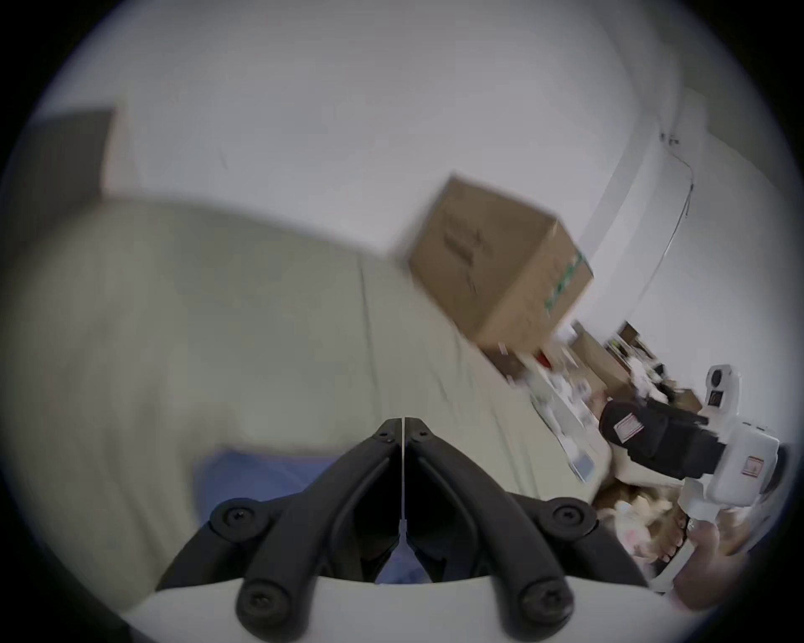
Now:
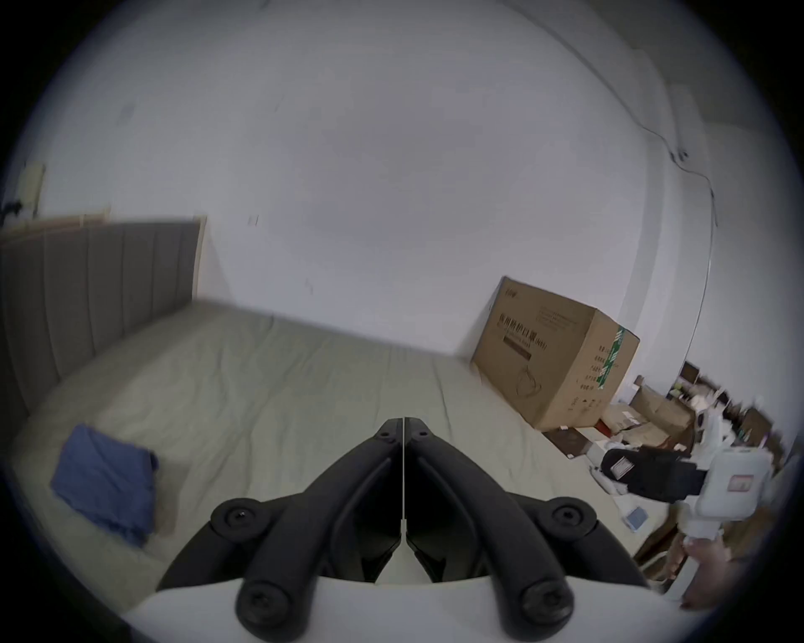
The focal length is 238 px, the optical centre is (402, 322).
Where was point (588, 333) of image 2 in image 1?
[542, 244]
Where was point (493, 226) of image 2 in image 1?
[450, 120]
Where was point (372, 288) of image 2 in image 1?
[296, 165]
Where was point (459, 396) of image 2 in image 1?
[383, 293]
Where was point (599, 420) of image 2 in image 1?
[539, 349]
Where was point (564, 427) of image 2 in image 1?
[503, 348]
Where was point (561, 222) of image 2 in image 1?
[528, 139]
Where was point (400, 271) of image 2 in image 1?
[331, 149]
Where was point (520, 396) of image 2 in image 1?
[455, 304]
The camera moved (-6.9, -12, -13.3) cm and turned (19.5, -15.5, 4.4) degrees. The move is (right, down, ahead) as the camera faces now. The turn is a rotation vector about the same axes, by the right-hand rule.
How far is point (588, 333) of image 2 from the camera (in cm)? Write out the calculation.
Match in image 1: (542, 244)
Lens distortion: too large to triangulate
Depth by eye: about 65.5 cm
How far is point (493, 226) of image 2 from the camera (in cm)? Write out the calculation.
Match in image 1: (450, 120)
Lens distortion: too large to triangulate
Depth by eye: about 108.8 cm
